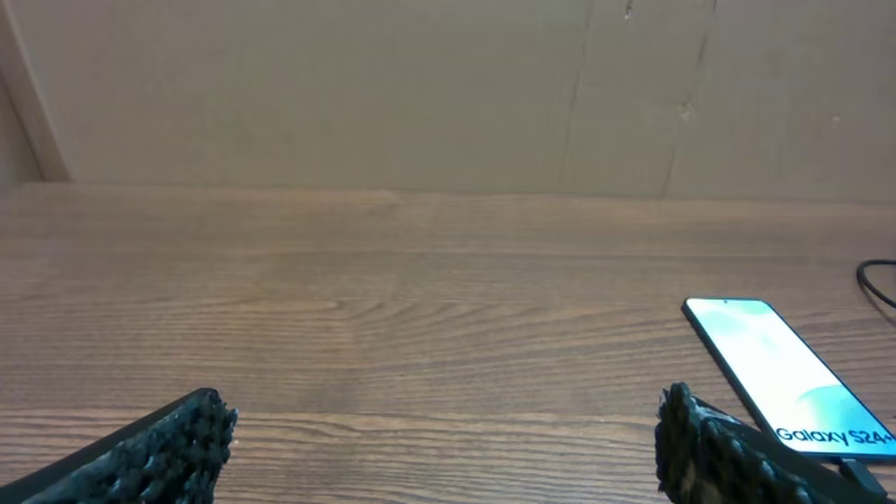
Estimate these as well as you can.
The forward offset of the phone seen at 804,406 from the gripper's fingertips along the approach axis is 157 mm.
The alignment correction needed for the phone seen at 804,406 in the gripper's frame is 240 mm to the right and 154 mm down.
